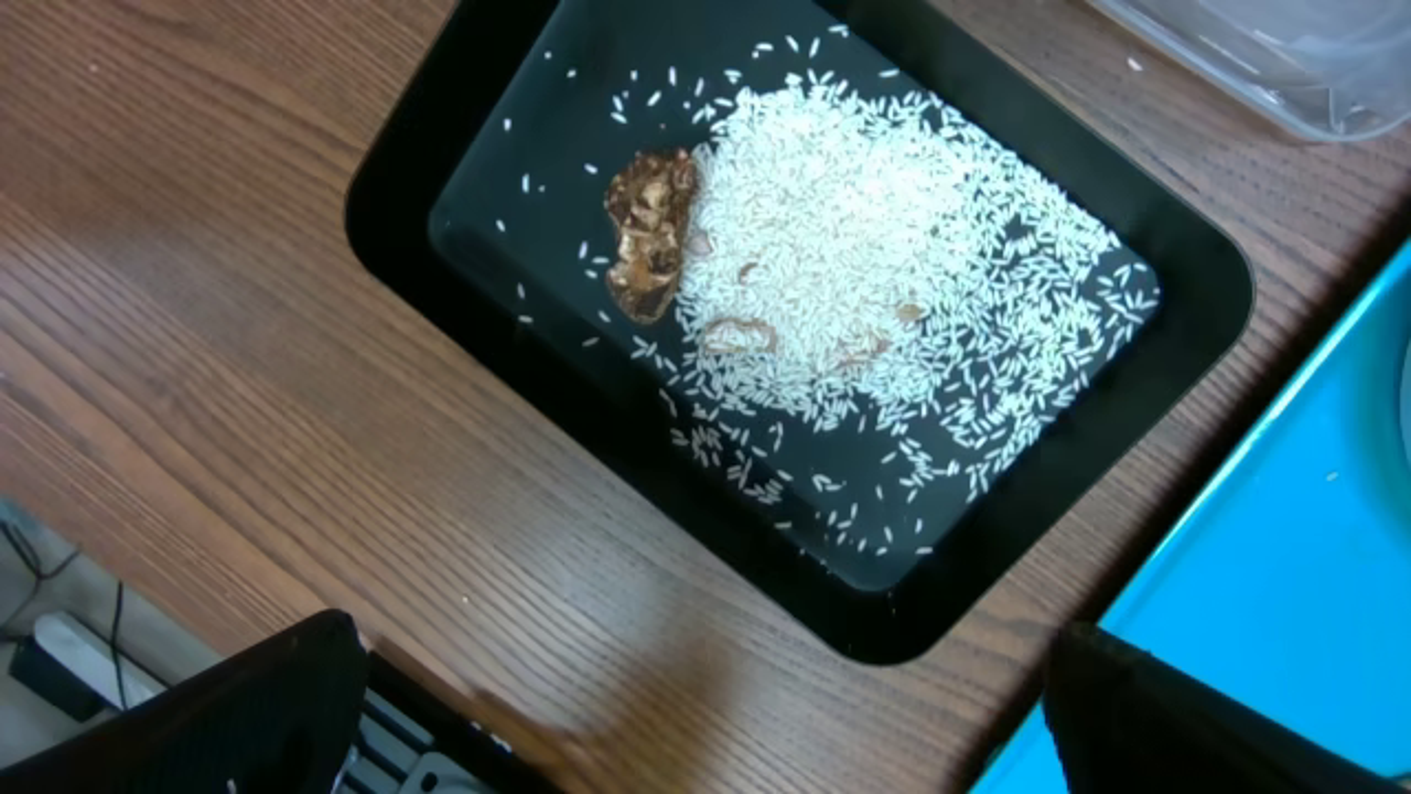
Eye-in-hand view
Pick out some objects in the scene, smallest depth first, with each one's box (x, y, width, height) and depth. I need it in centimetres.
- brown rock: [604, 148, 95, 176]; 25.4 cm
- blue tray: [974, 245, 437, 549]; 26.4 cm
- brown rock: [699, 318, 79, 37]; 28.1 cm
- black tray: [346, 0, 906, 664]; 28.4 cm

